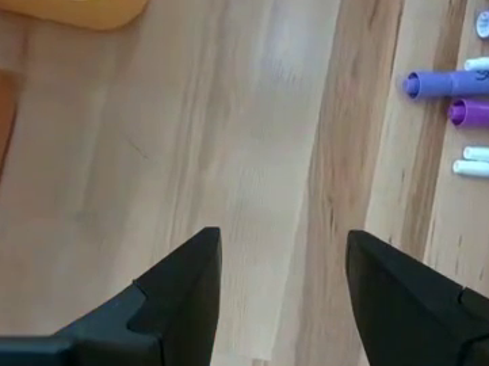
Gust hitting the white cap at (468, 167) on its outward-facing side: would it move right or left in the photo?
left
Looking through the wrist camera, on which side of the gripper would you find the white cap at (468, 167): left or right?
right
